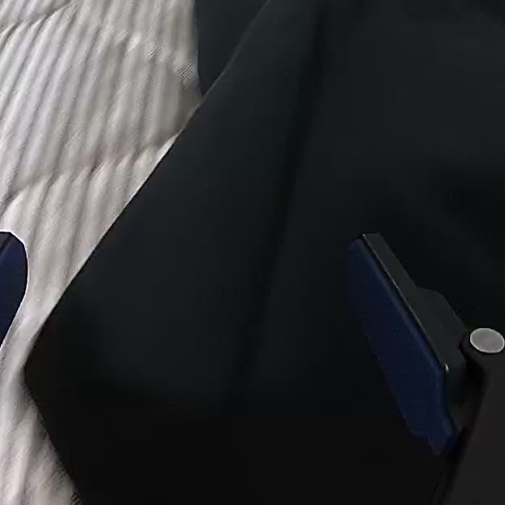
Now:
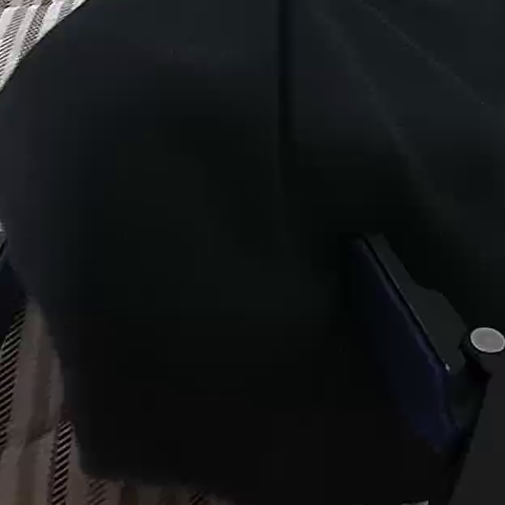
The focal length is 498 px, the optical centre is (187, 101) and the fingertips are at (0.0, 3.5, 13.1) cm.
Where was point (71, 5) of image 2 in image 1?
[116, 174]
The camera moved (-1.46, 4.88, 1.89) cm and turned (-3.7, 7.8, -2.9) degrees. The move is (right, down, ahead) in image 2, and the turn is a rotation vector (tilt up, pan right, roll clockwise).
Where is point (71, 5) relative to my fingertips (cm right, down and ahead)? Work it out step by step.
In image 1: (116, 174)
Lens distortion: small
With the camera's turn undone = (116, 174) rotated by (3.7, -7.8, 2.9) degrees = (43, 138)
Disparity in y = 138 - 5 = 133 px
Pixels from centre = 138 - 101 = 37 px
Depth = (focal length * move down - pixels from centre * move ahead) / disparity = (498 * 4.88 - 37 * 1.89) / 133 = (2430.24 - 69.93) / 133 = 2360.31 / 133 = 17.7 cm
Right of the camera ~ -4.2 cm
Down from the camera ~ -3.6 cm
Offset = (right, down, depth) - fingertips = (-4.2, -3.6, 17.7) - (0.0, 3.5, 13.1) = (-4.2, -7.1, 4.6) cm
If I closed now, would that point be between the fingertips? no
